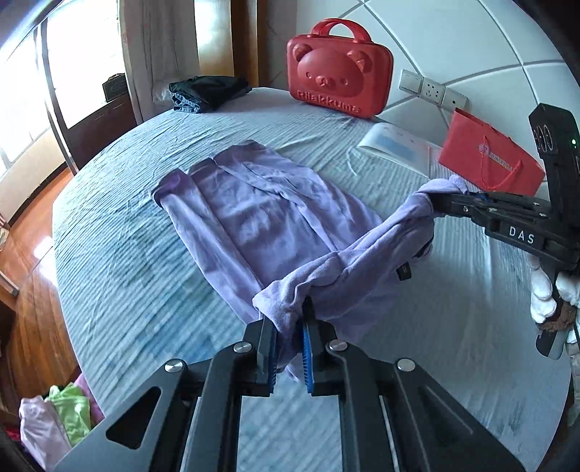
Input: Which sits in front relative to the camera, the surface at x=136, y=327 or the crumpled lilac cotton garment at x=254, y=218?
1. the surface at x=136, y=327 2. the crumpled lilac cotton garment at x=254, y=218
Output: 1.
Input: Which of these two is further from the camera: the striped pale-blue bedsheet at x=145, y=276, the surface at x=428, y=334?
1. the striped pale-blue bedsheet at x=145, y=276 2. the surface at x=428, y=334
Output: 1.
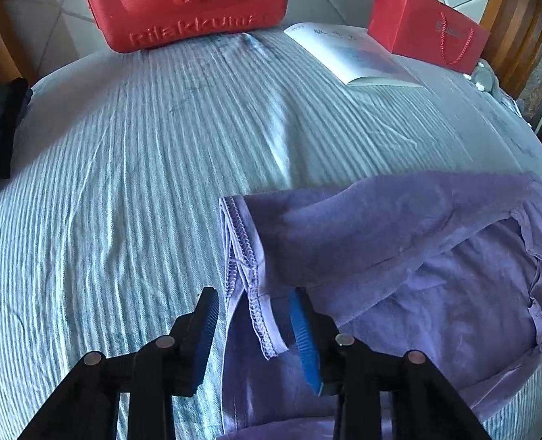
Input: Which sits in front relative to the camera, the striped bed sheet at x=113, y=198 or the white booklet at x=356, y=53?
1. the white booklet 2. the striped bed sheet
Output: 2.
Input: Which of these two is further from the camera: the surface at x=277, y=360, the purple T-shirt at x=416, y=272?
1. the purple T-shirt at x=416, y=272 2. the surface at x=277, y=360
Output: 1.
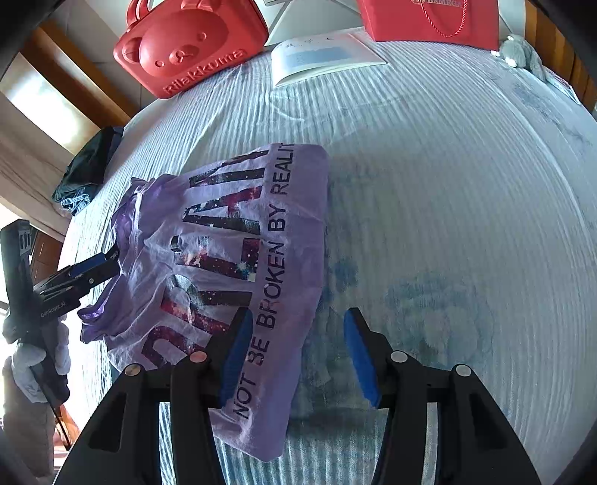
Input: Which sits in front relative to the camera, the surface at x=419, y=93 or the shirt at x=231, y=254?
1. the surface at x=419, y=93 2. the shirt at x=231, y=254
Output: 2.
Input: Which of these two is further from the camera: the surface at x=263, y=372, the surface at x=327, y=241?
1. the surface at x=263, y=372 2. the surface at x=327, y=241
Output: 2.
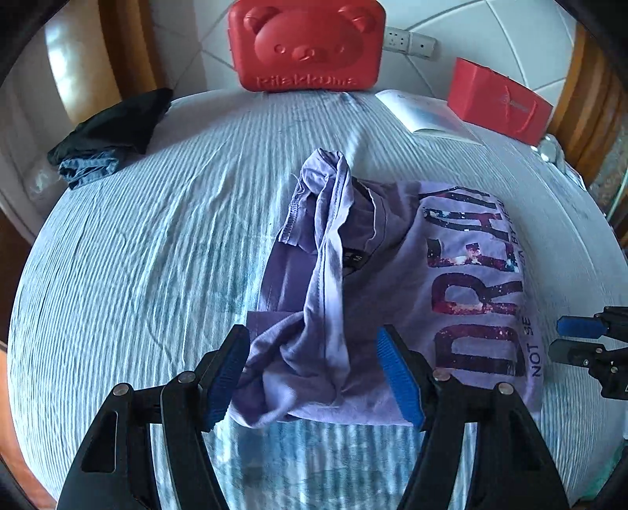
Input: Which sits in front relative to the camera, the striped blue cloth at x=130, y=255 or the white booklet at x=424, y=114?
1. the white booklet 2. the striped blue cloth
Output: 2.
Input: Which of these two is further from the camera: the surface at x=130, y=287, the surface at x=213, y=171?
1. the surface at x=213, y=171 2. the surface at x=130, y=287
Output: 1.
